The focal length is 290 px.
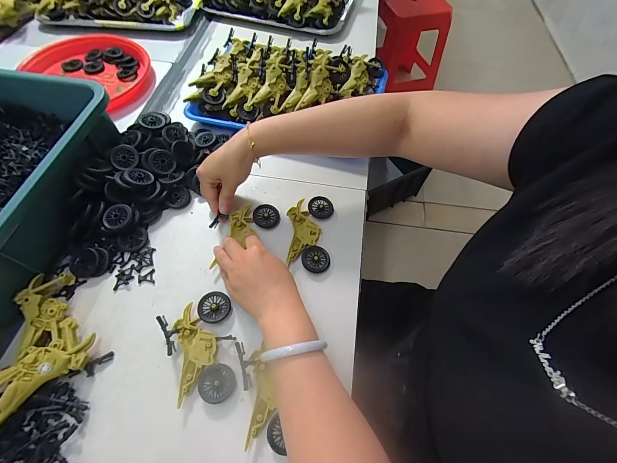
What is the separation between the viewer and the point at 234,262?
1.079 ft

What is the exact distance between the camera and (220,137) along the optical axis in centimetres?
49.0

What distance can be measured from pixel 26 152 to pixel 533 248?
0.622 metres

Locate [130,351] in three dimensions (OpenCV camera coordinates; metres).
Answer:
(-0.208, 0.140, 0.337)

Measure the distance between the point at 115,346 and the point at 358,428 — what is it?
28.8 cm

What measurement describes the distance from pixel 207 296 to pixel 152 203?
0.554ft

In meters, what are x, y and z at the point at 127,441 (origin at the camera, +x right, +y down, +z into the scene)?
(-0.185, 0.214, 0.294)

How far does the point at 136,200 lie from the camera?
406 mm

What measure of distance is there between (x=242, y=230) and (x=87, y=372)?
237mm

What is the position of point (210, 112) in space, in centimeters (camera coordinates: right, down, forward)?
(-17.0, -20.6, 49.9)

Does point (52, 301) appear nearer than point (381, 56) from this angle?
Yes

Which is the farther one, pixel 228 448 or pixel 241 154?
pixel 241 154

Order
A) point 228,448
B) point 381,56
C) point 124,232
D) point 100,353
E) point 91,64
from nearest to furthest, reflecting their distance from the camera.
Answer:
point 228,448 → point 100,353 → point 124,232 → point 91,64 → point 381,56

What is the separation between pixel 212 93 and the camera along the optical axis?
0.488 metres

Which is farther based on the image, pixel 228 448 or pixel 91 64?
pixel 91 64

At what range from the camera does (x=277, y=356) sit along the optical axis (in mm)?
268

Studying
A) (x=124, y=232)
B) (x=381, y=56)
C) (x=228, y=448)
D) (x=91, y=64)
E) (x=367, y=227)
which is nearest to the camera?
(x=228, y=448)

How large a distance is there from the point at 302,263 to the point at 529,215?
0.253m

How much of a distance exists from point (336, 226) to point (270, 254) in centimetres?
12.8

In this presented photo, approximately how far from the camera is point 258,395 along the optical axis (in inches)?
12.18

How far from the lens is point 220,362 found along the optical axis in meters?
0.329

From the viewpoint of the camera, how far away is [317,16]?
0.662 metres

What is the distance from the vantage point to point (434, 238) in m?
1.351
